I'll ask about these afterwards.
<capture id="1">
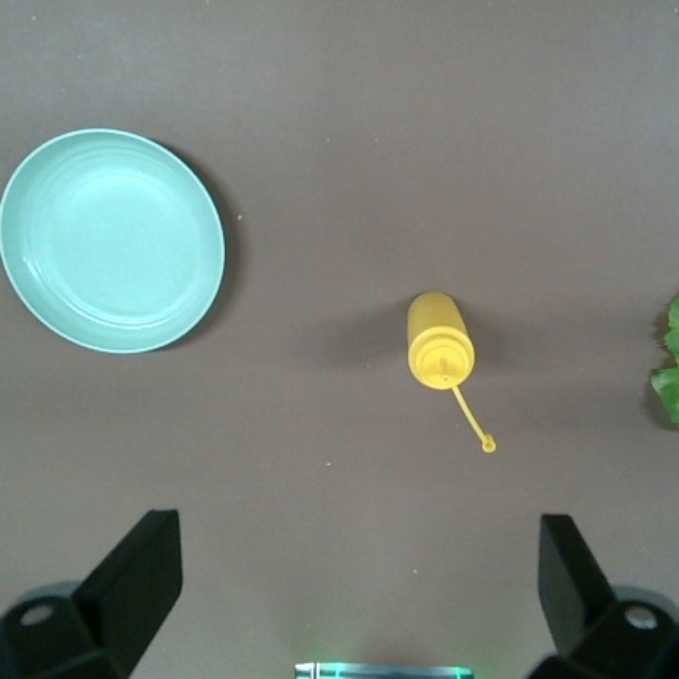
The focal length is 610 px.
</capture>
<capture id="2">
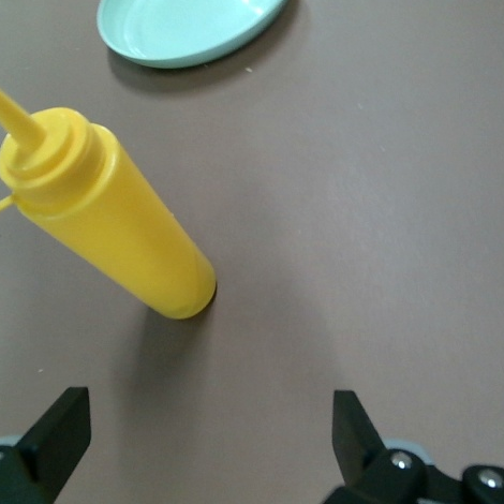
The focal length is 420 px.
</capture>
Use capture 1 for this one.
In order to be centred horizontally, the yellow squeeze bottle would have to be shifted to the left.
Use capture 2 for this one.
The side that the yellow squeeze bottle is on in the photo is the left.
